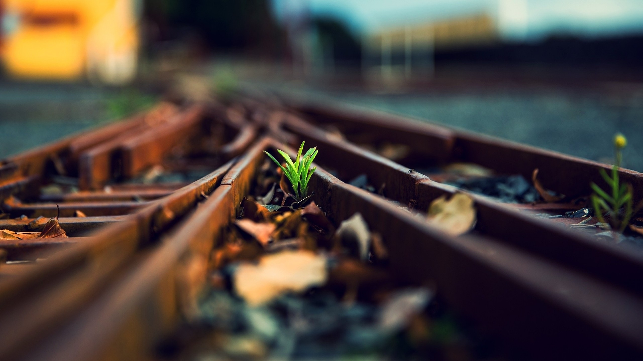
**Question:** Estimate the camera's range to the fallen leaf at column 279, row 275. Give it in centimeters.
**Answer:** 49.7 cm

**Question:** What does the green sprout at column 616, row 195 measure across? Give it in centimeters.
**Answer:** 3.8 cm

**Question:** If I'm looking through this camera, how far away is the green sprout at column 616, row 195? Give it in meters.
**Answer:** 0.629 m

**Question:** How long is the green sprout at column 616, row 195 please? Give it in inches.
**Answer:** 3.6 in

